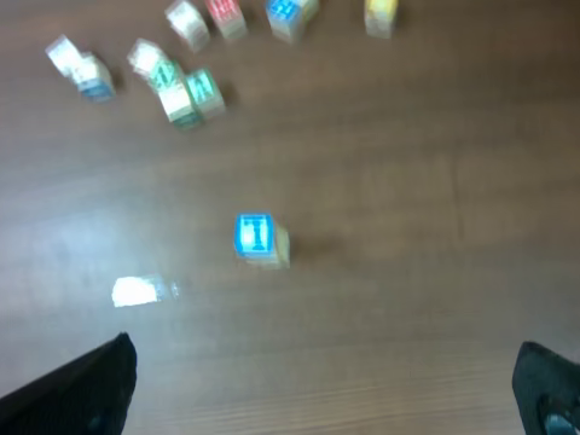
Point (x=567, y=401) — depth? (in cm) That's 7.0 cm.
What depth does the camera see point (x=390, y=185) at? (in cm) Roughly 41.4 cm from the viewpoint.
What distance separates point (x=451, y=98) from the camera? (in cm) Estimated at 42.4 cm.
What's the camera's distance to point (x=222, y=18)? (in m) Maybe 0.468 m.
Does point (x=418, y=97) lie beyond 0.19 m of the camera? Yes.
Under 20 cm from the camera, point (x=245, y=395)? No.
